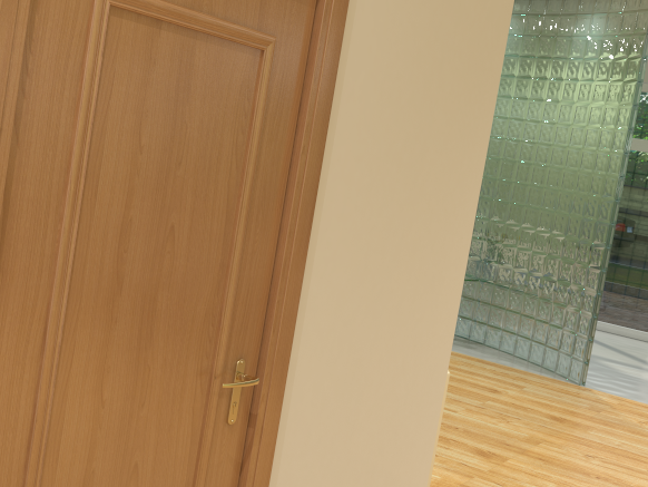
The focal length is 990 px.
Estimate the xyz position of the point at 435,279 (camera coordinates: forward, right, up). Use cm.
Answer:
(311, 35, -11)

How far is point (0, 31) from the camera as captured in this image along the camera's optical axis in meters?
1.53

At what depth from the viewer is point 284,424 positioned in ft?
8.22

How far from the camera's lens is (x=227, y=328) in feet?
7.28

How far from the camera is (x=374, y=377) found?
9.46 ft

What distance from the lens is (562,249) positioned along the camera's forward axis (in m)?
8.80

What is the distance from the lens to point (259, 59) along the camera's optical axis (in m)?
2.14

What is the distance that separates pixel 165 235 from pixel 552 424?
213 inches

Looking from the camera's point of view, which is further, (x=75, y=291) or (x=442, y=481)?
(x=442, y=481)

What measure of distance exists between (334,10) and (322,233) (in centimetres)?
55

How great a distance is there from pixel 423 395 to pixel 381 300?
0.53m

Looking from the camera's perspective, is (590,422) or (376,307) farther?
(590,422)

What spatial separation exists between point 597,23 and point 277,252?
23.4ft

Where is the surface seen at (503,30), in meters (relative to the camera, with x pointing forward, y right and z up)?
(3.19, 0.59, 0.69)

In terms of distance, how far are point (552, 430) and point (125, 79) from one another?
5485 mm

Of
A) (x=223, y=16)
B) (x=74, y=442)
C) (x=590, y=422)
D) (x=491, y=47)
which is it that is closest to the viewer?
(x=74, y=442)

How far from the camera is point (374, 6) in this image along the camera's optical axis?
8.15 feet

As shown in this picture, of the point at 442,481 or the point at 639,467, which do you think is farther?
the point at 639,467

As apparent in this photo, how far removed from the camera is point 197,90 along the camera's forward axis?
1.99 metres

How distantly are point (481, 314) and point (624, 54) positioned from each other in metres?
2.82

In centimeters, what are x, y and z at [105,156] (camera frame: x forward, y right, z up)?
(181, -40, 16)

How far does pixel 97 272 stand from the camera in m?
1.85

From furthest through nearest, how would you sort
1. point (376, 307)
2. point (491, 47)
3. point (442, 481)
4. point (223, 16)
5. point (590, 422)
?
point (590, 422)
point (442, 481)
point (491, 47)
point (376, 307)
point (223, 16)
